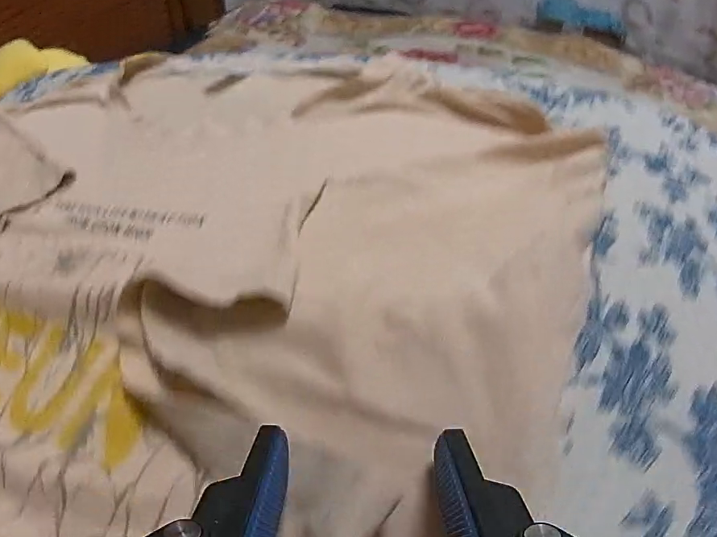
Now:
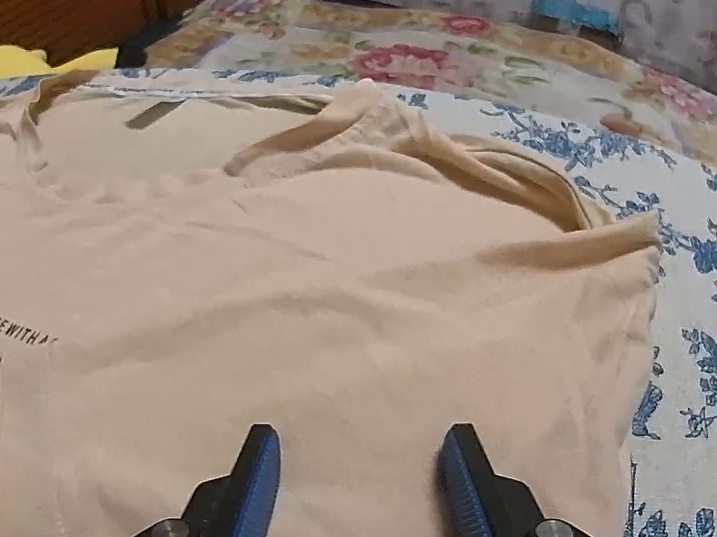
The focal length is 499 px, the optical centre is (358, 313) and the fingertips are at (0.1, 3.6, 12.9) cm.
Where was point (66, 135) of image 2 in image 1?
[152, 100]
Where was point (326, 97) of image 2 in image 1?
[362, 68]
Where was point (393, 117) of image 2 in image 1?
[416, 76]
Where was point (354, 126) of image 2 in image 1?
[387, 84]
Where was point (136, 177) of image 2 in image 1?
[221, 123]
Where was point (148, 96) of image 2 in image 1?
[218, 71]
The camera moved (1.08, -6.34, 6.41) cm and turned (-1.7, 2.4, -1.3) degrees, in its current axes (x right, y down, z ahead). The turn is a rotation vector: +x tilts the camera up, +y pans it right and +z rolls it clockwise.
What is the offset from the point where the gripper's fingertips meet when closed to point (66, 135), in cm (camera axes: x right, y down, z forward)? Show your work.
In image 1: (152, 100)
Lens distortion: too large to triangulate
Depth by eye ~ 24.0 cm
Right of the camera ~ -17.0 cm
Down from the camera ~ -10.3 cm
From the fingertips = (right, down, depth) - fingertips = (-17.0, -10.3, 24.0) - (0.1, 3.6, 12.9) = (-17.1, -13.9, 11.1) cm
Between the fingers? no
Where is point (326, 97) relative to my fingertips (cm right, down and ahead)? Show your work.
In image 1: (362, 68)
Lens distortion: too large to triangulate
Depth by eye ~ 23.9 cm
Right of the camera ~ -1.7 cm
Down from the camera ~ -11.1 cm
From the fingertips = (right, down, depth) - fingertips = (-1.7, -11.1, 23.9) - (0.1, 3.6, 12.9) = (-1.8, -14.7, 11.0) cm
Between the fingers? no
